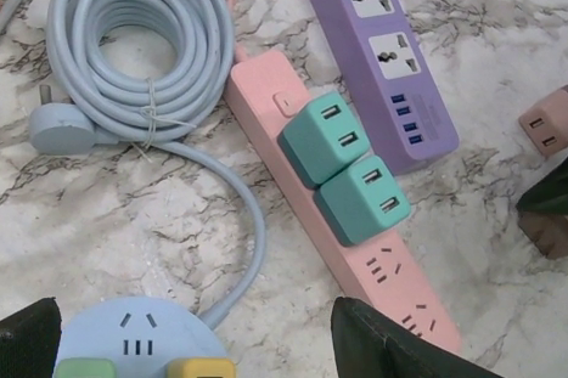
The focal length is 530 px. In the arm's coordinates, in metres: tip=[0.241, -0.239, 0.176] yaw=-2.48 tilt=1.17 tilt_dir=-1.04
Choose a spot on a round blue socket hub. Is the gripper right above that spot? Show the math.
Round blue socket hub: at (131, 331)
Where the gripper would land: (129, 347)
Error right in the picture ≈ 0.000 m
Error up in the picture ≈ 0.009 m
Picture right, in the arm's axes = (cos(yaw), sin(yaw)) = (cos(-2.48), sin(-2.48)) = (-0.789, -0.614)
Picture up, in the arm's axes = (-sin(yaw), cos(yaw)) = (0.614, -0.789)
Move = error right × picture right + error up × picture up = 0.000 × (-0.789, -0.614) + 0.009 × (0.614, -0.789) = (0.006, -0.007) m
Goal = tip + move = (0.241, -0.239) + (0.006, -0.007) = (0.247, -0.246) m
Distance to move = √(0.006² + (-0.007)²) = 0.009 m
Lined up (within 0.02 m)? 0.009 < 0.02, so yes
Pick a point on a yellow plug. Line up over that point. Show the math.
Yellow plug: at (200, 377)
Where the gripper would land: (129, 347)
Error right in the picture ≈ 0.026 m
Error up in the picture ≈ -0.016 m
Picture right, in the arm's axes = (cos(yaw), sin(yaw)) = (cos(-2.48), sin(-2.48)) = (-0.789, -0.614)
Picture up, in the arm's axes = (-sin(yaw), cos(yaw)) = (0.614, -0.789)
Move = error right × picture right + error up × picture up = 0.026 × (-0.789, -0.614) + (-0.016) × (0.614, -0.789) = (-0.030, -0.003) m
Goal = tip + move = (0.241, -0.239) + (-0.030, -0.003) = (0.211, -0.242) m
Distance to move = √((-0.030)² + (-0.003)²) = 0.030 m
Lined up before moving (within 0.02 m)? 0.030 ≥ 0.02, so no
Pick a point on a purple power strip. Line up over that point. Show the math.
Purple power strip: at (378, 57)
Where the gripper would land: (129, 347)
Error right in the picture ≈ 0.168 m
Error up in the picture ≈ 0.205 m
Picture right, in the arm's axes = (cos(yaw), sin(yaw)) = (cos(-2.48), sin(-2.48)) = (-0.789, -0.614)
Picture up, in the arm's axes = (-sin(yaw), cos(yaw)) = (0.614, -0.789)
Move = error right × picture right + error up × picture up = 0.168 × (-0.789, -0.614) + 0.205 × (0.614, -0.789) = (-0.007, -0.265) m
Goal = tip + move = (0.241, -0.239) + (-0.007, -0.265) = (0.234, -0.504) m
Distance to move = √((-0.007)² + (-0.265)²) = 0.265 m
Lined up before moving (within 0.02 m)? 0.265 ≥ 0.02, so no
